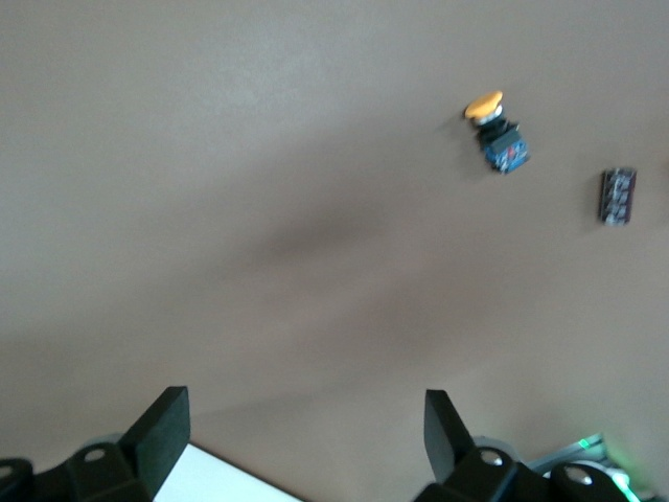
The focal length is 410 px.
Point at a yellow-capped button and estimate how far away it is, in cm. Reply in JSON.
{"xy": [482, 107], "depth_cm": 41.1}
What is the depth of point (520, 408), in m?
0.577
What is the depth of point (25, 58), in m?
0.377
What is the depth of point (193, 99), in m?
0.403
